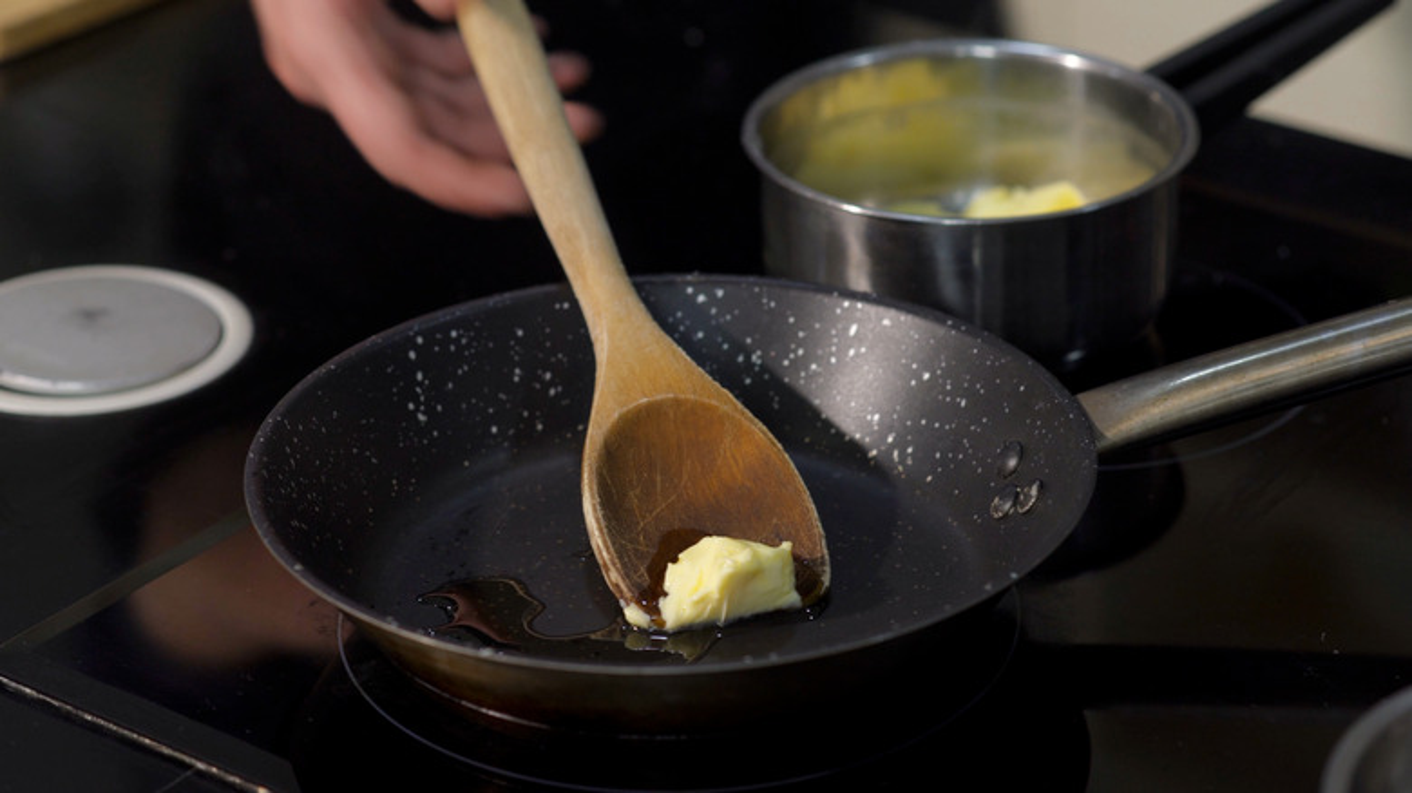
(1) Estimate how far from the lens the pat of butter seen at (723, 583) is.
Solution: 679 millimetres.
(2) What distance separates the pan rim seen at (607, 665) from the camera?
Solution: 609 millimetres.
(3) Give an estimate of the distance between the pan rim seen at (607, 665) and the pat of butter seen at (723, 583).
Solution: 77 millimetres.
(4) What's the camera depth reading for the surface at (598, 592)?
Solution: 719 millimetres.
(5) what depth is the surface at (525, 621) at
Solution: 705 millimetres.
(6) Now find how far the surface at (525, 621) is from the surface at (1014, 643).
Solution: 144 millimetres.
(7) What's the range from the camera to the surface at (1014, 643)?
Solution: 696 millimetres.
